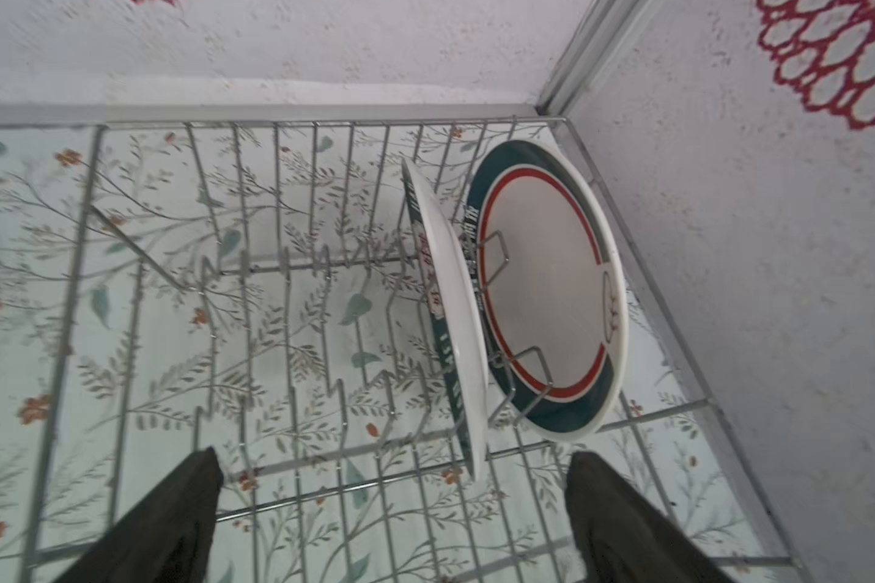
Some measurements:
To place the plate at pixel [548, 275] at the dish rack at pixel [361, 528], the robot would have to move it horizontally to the left in the image.
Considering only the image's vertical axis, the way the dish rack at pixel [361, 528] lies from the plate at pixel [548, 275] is down.
